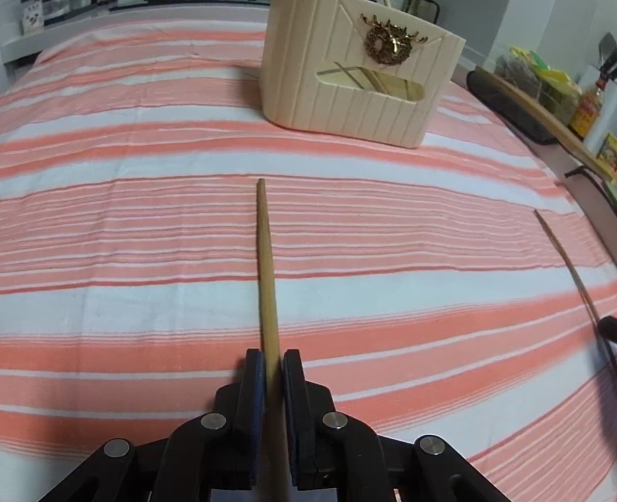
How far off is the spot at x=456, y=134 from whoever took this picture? 35.2 cm
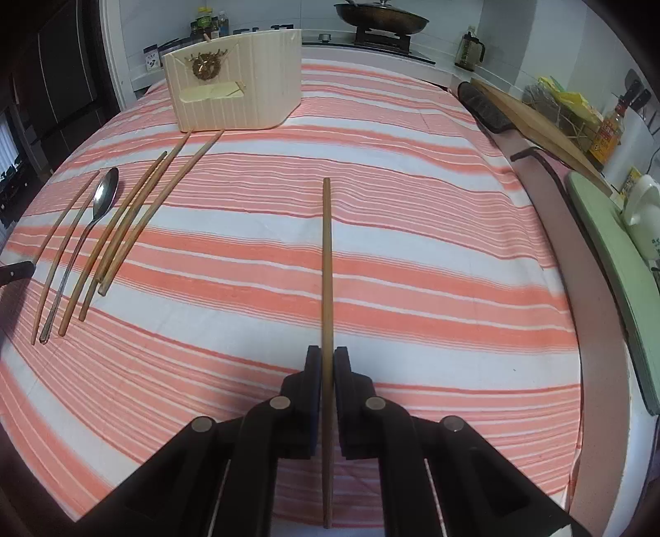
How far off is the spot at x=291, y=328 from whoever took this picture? 13.8 cm
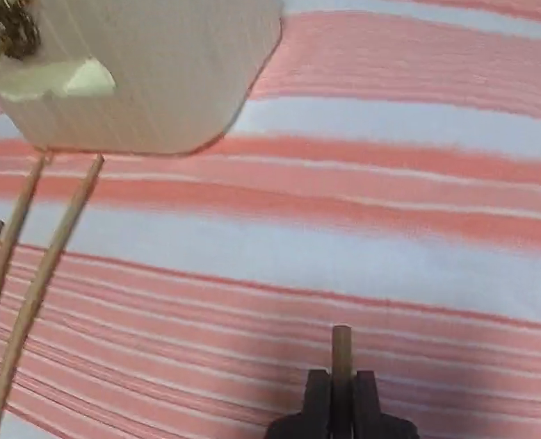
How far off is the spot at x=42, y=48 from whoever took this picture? 16.4 cm
